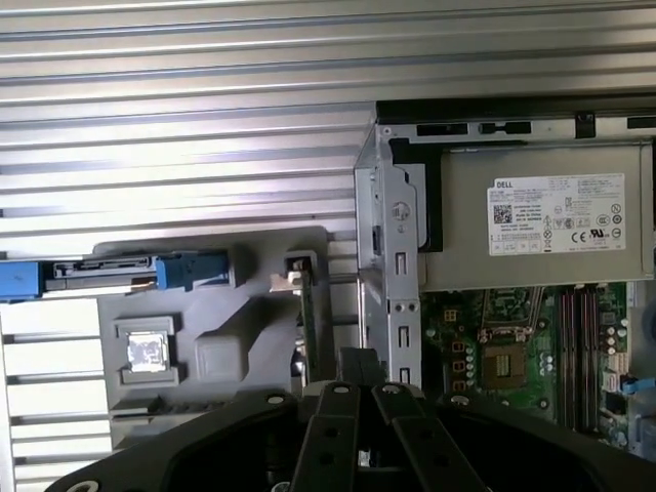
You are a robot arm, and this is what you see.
Is the thin dark strip at pixel [305, 321] more remote from the camera than point [107, 472]? Yes or no? yes
How far from the camera would you say point [300, 366] is (mm)? Roughly is fine. 307
How long would a straight line from point [243, 100] to the thin dark strip at pixel [305, 321] be (mm)? Roughly is fine. 212
